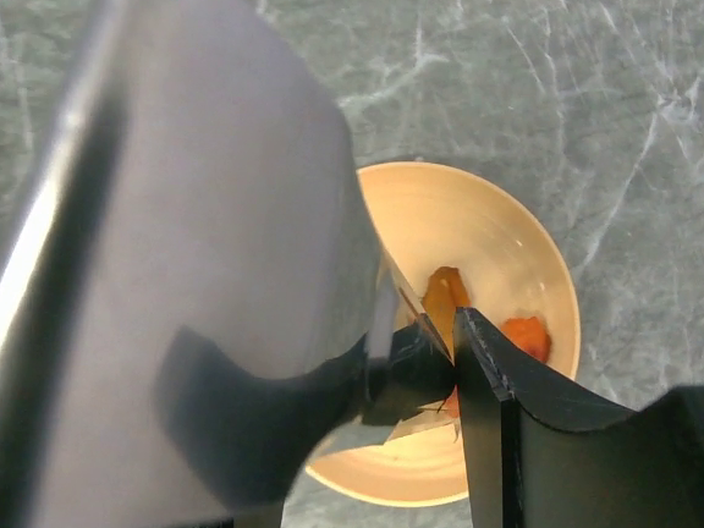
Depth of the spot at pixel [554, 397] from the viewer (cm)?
7.8 centimeters or so.
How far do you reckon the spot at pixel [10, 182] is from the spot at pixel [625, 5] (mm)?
Best guess: 448 millimeters.
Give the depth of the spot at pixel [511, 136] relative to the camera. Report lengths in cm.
Roughly 35.6 centimeters from the viewpoint.
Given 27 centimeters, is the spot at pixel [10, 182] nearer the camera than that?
no
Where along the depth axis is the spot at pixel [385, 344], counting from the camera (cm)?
Maybe 10.8 centimeters.
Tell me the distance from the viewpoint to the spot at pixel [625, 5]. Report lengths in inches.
It's about 14.6 inches away.
